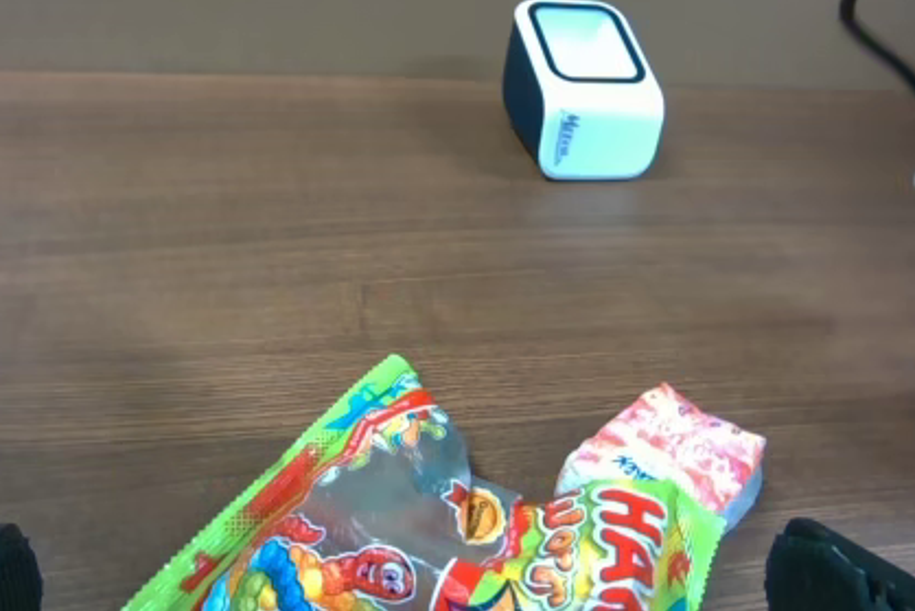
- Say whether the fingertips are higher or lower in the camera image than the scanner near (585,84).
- Lower
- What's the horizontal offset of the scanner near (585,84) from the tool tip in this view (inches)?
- 4.6 inches to the right
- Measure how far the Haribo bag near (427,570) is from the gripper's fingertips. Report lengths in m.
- About 0.113 metres
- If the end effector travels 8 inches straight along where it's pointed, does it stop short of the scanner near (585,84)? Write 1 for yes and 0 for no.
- 1
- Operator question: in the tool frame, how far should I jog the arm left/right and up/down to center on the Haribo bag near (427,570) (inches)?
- 0.2 inches to the right; 3.2 inches down
